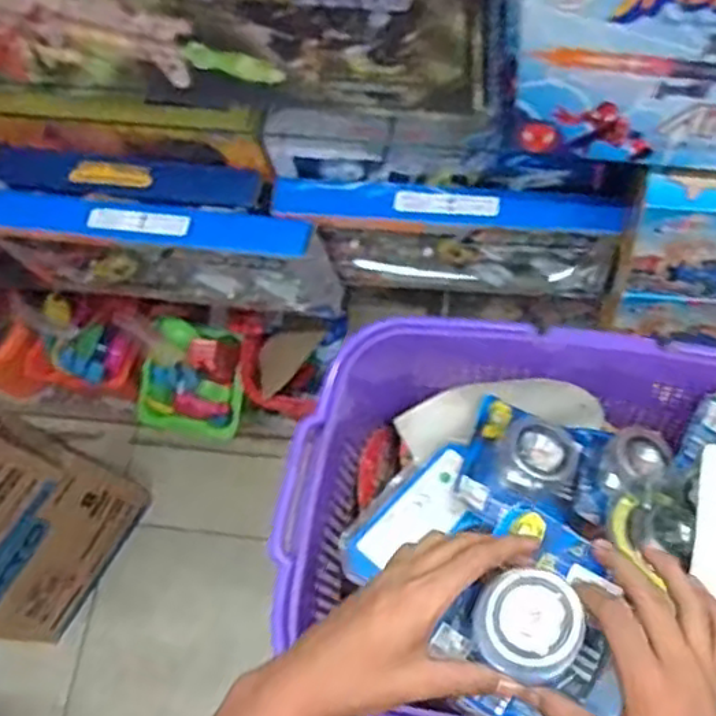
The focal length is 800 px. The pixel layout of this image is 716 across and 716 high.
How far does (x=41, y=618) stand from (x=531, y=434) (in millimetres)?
1087

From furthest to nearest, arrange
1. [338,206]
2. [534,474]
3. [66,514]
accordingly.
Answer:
[66,514]
[338,206]
[534,474]

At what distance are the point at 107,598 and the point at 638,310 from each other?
1120 mm

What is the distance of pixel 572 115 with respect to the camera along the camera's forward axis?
0.61 metres

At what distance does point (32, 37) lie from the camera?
26.55 inches

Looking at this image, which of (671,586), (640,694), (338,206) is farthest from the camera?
(338,206)

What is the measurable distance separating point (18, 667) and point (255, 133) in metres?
1.31

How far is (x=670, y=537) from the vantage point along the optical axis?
565 mm

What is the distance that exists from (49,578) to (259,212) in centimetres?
80.3

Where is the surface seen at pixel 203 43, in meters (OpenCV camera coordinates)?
(-0.114, -0.240, 0.665)

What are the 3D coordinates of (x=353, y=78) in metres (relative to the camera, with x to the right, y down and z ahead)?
(0.002, -0.219, 0.665)

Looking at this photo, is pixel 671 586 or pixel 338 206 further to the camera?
pixel 338 206

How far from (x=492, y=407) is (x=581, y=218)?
25.8 cm

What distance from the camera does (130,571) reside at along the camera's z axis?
152.3 cm

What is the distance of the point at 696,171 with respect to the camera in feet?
2.18

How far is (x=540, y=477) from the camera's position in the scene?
23.61 inches

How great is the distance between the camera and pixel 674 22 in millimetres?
515

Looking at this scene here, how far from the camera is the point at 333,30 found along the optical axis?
0.62 metres

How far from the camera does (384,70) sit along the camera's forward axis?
0.65 m

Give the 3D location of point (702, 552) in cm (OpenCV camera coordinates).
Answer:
(24.1, 13.6, 52.2)

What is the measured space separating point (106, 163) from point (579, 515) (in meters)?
0.63

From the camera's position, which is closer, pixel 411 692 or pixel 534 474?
pixel 411 692

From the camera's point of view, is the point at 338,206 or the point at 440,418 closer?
the point at 440,418
